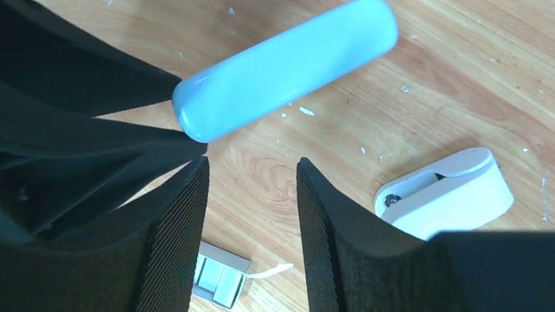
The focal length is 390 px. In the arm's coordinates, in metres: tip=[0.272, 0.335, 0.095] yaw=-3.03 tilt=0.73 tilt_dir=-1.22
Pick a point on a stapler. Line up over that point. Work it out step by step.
Stapler: pixel (452, 196)
Going straight down, the gripper lands at: (284, 127)
Offset right in the image ~ 0.084 m
Offset up in the image ~ -0.023 m
Image right, in the arm's axes = (cos(yaw), sin(yaw)) = (cos(-3.03), sin(-3.03)) = (-0.994, -0.111)
Image up, in the arm's axes = (-sin(yaw), cos(yaw)) = (0.111, -0.994)
Move = offset right * image right + offset up * image up = 0.084 * (-0.994, -0.111) + (-0.023) * (0.111, -0.994) = (-0.086, 0.014) m
New position = tip + move = (0.272, 0.335) + (-0.086, 0.014) = (0.186, 0.349) m
Length of the move = sqrt((-0.086)**2 + 0.014**2) = 0.087 m
Lined up before the move (within 0.02 m)? 0.087 >= 0.02, so no
